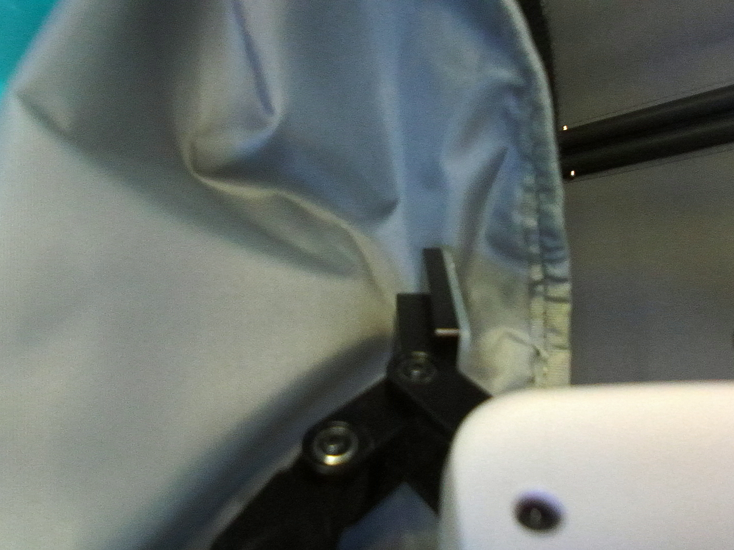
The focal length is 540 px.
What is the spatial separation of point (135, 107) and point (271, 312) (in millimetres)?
66

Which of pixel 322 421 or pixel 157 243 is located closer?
pixel 322 421

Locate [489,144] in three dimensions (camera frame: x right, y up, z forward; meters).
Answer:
(0.035, 0.037, 0.151)

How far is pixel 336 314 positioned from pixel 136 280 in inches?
2.11

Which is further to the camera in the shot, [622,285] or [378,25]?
[622,285]

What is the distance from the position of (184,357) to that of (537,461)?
0.320 ft

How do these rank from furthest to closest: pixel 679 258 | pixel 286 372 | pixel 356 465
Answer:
pixel 679 258, pixel 286 372, pixel 356 465

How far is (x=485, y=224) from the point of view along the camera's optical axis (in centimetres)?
15.8

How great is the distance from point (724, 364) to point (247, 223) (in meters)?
0.451

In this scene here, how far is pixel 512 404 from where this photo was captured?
3.05 inches

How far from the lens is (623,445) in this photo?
0.070 m

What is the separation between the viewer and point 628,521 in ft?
0.201

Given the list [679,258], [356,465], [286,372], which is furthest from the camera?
[679,258]

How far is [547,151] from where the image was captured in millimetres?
141

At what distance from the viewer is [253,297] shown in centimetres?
15.1

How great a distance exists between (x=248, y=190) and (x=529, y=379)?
3.94 inches

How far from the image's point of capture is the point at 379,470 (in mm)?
99

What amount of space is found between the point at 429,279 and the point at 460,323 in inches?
0.73

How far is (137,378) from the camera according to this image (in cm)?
13.3

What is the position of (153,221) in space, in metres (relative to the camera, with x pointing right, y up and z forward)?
(-0.058, 0.015, 0.148)

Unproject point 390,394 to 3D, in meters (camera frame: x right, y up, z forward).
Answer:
(0.005, -0.023, 0.103)

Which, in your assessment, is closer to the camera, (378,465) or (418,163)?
(378,465)

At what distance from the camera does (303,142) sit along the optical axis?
0.157m
